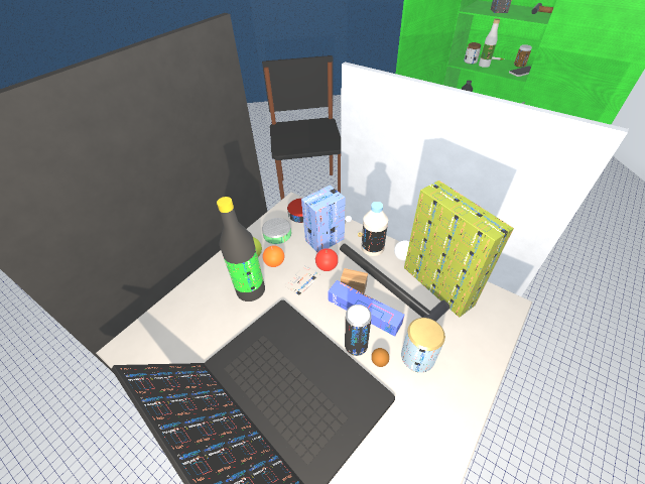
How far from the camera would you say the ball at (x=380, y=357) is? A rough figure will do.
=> approx. 0.76 m
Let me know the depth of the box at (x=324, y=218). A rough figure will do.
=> approx. 0.93 m
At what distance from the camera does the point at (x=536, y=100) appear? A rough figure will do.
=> approx. 1.88 m
